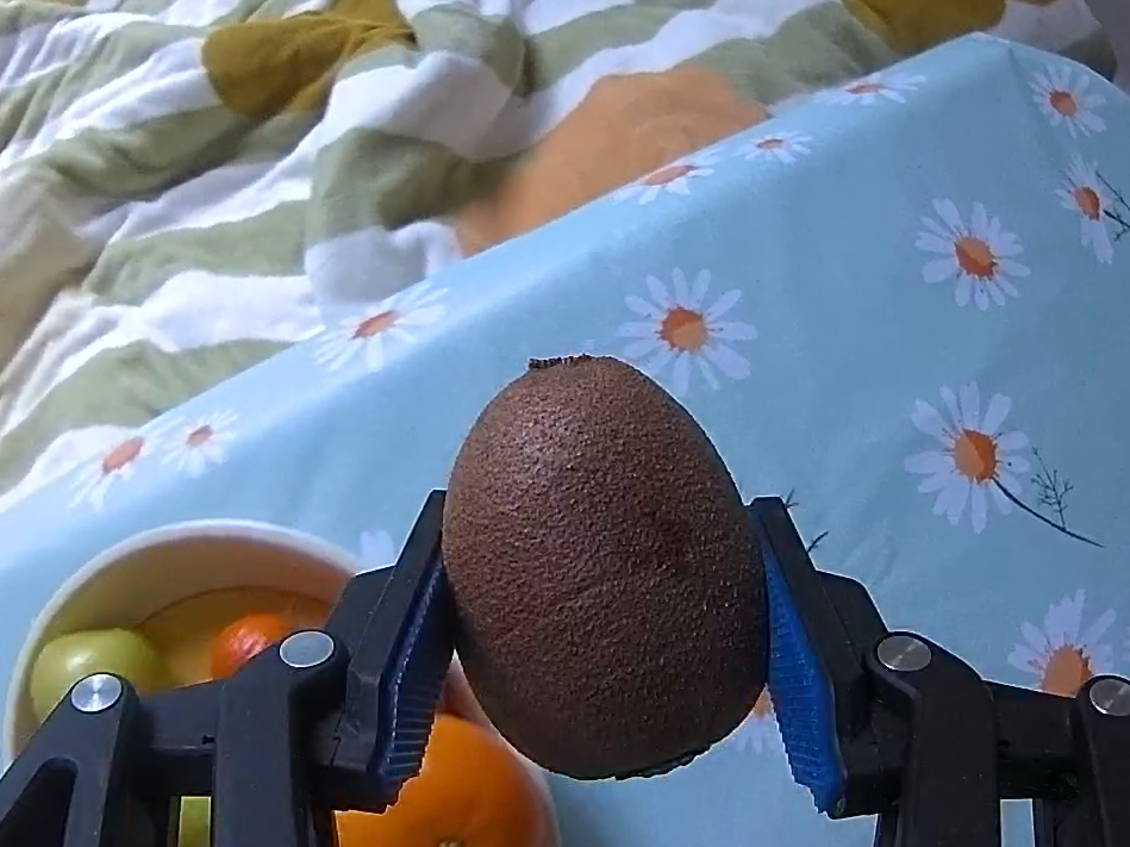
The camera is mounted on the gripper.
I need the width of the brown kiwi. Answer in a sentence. The breadth of the brown kiwi is about 43 mm.
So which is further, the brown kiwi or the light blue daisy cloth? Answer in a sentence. Of the brown kiwi and the light blue daisy cloth, the one with the larger depth is the light blue daisy cloth.
